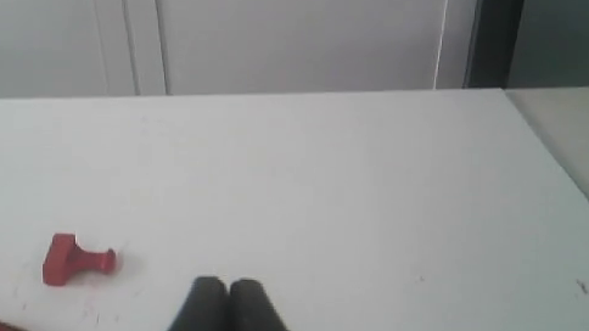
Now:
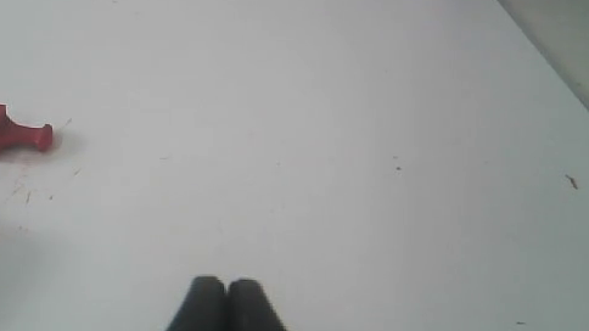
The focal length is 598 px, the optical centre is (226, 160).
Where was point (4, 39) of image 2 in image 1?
[68, 166]
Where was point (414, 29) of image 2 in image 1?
[432, 135]
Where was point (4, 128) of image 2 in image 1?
[74, 255]
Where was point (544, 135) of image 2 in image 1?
[557, 239]
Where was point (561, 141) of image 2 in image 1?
[573, 244]
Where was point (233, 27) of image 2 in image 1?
[266, 142]
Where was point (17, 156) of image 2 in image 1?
[85, 279]
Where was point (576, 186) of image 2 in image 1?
[586, 292]
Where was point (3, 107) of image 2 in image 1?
[72, 236]
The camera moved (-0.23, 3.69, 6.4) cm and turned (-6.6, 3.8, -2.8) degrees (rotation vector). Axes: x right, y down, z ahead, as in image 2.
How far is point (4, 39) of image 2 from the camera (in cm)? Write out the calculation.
Same point in image 1: (68, 166)
Lens distortion: small
Without the rotation = (68, 166) rotated by (6.6, -3.8, 2.8) degrees = (25, 87)
Shift in y = 87 − 39 = 48 px
Pixels from centre = 87 − 160 = -73 px
Depth = (focal length × move down − pixels from centre × move ahead) ÷ shift = (598 × 3.69 − (-73) × 6.4) ÷ 48 = (2206.62 − (-467.2)) ÷ 48 = 2673.82 ÷ 48 = 55.7 cm
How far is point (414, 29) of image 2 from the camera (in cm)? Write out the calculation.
Same point in image 1: (432, 135)
Lens distortion: small
Without the rotation = (432, 135) rotated by (6.6, -3.8, 2.8) degrees = (393, 76)
Shift in y = 76 − 29 = 47 px
Pixels from centre = 76 − 160 = -84 px
Depth = (focal length × move down − pixels from centre × move ahead) ÷ shift = (598 × 3.69 − (-84) × 6.4) ÷ 47 = (2206.62 − (-537.6)) ÷ 47 = 2744.22 ÷ 47 = 58.4 cm
